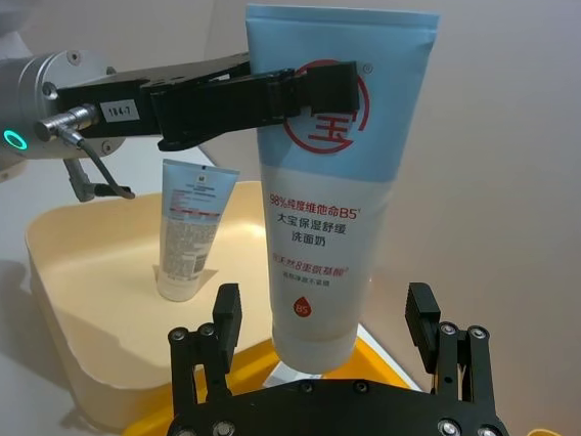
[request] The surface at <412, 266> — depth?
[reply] About 47.7 centimetres
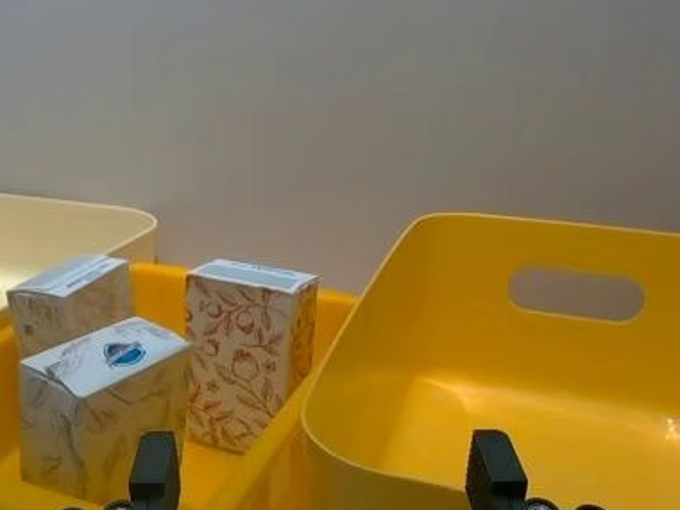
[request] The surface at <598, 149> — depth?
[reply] About 45.8 centimetres
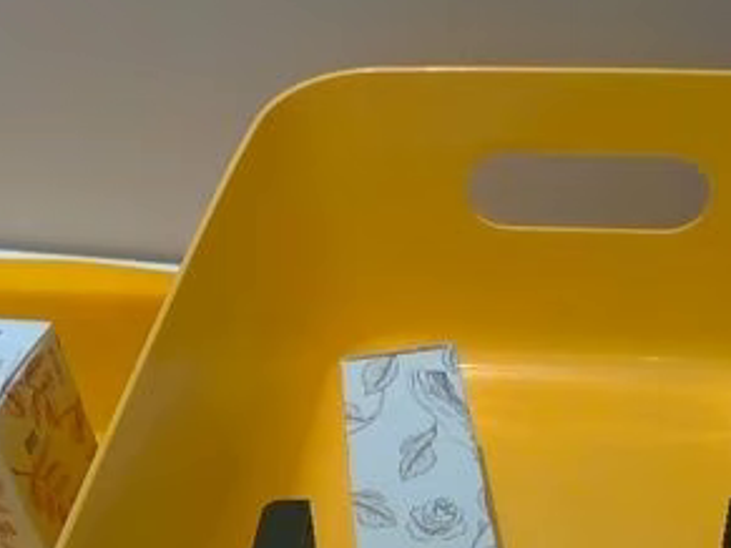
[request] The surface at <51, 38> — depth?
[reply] About 38.6 centimetres
